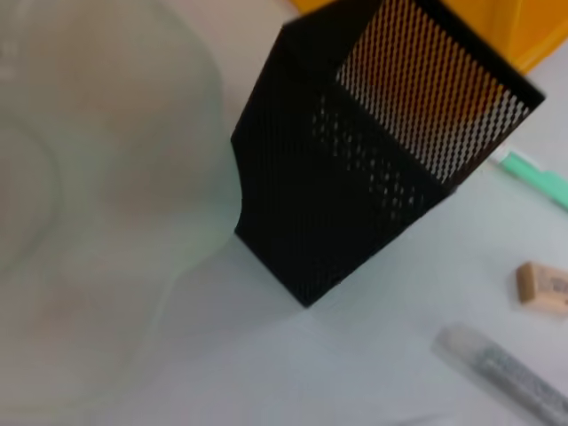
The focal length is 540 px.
Estimate the true distance between point (92, 320) and point (205, 112). Answer: Just about 9.3 cm.
Is point (374, 186) nearer to the camera than point (205, 112), or the other way round? Answer: It looks like point (374, 186) is nearer.
What's the depth to point (123, 289)? Answer: Looks like 21.5 cm.
In terms of depth, which comes first from the camera: point (448, 115) or point (532, 223)? Answer: Point (448, 115) is nearer the lens.
40 cm — is point (103, 189) closer than that to the camera? Answer: yes
Estimate how far from the lens point (92, 320) is. Answer: It's 21.0 cm away.
How far are point (448, 115) and point (374, 186) from each other? Answer: approx 7.0 cm
How far off is point (532, 223) from point (123, 289)? Answer: approx 23.4 cm
